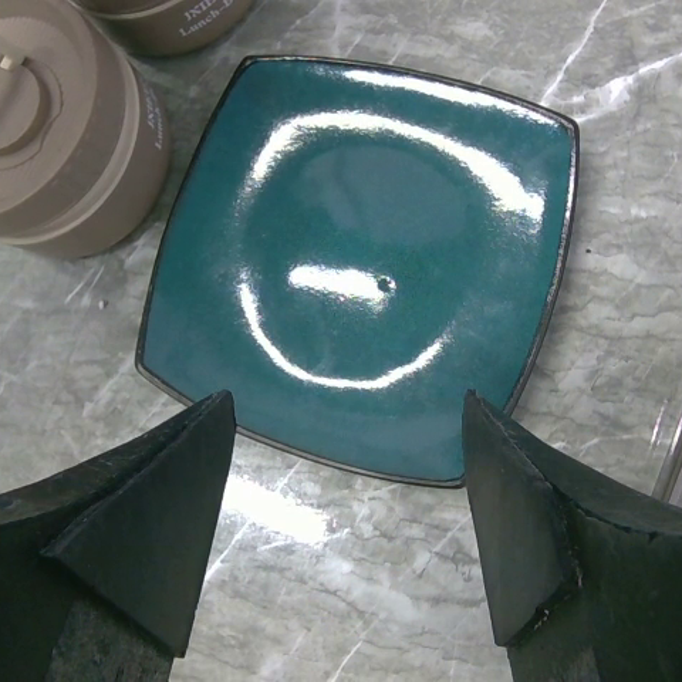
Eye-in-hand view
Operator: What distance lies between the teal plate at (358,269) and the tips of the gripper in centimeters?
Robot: 12.4 centimetres
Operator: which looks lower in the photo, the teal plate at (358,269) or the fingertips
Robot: the fingertips
